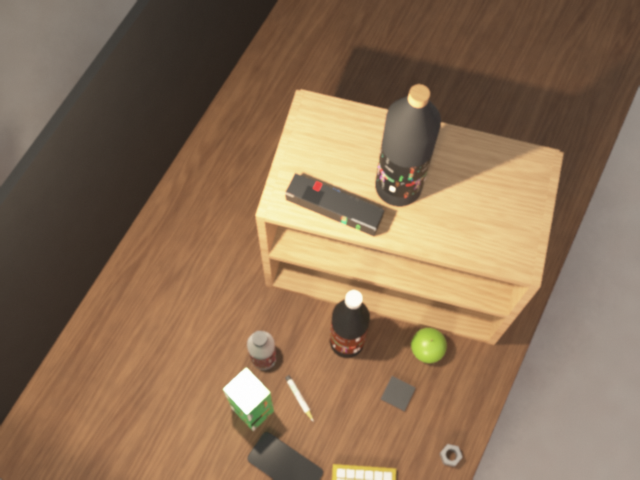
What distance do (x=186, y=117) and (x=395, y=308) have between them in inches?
25.78

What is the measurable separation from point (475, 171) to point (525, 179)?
0.305ft

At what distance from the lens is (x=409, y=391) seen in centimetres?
175.6

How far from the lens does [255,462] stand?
1.70 m

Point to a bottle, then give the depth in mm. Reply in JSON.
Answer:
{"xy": [349, 326], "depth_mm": 1599}

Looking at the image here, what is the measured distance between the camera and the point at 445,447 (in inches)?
66.90

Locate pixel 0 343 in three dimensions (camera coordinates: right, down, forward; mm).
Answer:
(-605, 196, 1562)

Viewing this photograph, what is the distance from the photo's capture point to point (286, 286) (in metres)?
1.83

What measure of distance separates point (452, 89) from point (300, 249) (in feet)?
2.17

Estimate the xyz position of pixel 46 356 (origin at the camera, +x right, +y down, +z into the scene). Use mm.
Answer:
(-591, 252, 1782)

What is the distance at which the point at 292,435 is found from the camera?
1.73 meters

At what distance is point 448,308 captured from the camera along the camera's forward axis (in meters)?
1.82

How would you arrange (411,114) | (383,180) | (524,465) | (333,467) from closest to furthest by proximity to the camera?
1. (411,114)
2. (383,180)
3. (333,467)
4. (524,465)

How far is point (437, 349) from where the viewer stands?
173.3 cm

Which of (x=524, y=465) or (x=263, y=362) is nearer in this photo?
(x=263, y=362)

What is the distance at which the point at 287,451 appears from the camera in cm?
170.4

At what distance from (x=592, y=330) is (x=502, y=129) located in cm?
108.3

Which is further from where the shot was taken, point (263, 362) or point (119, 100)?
point (263, 362)

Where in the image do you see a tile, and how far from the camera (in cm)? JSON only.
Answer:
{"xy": [398, 393], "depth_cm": 175.4}
